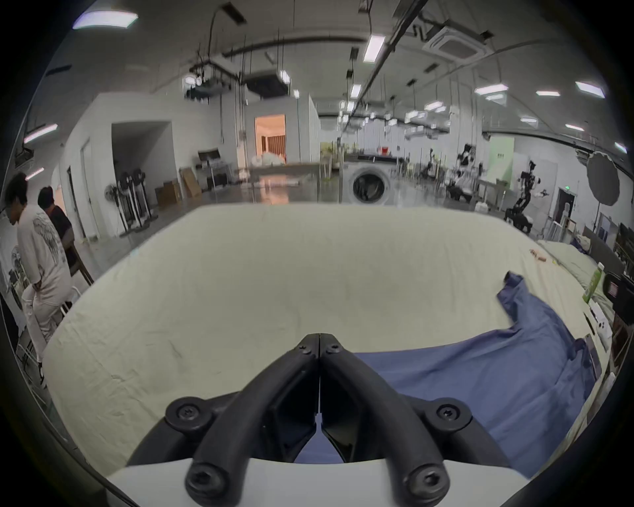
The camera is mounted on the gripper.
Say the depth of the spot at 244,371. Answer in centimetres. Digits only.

21.0

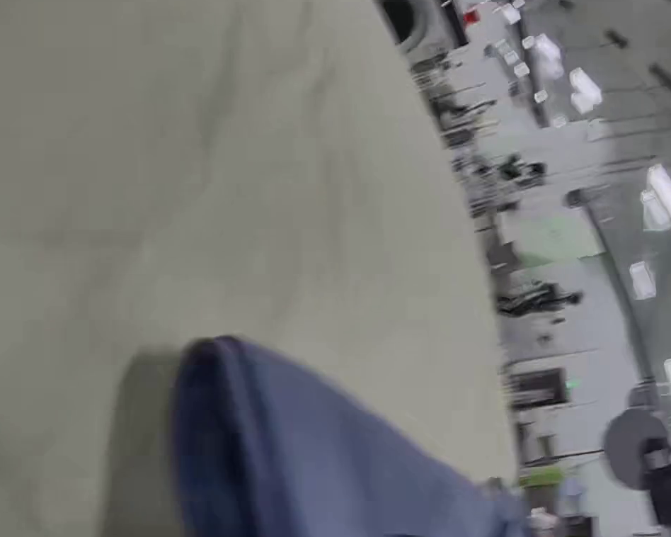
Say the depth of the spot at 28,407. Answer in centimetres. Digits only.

6.7

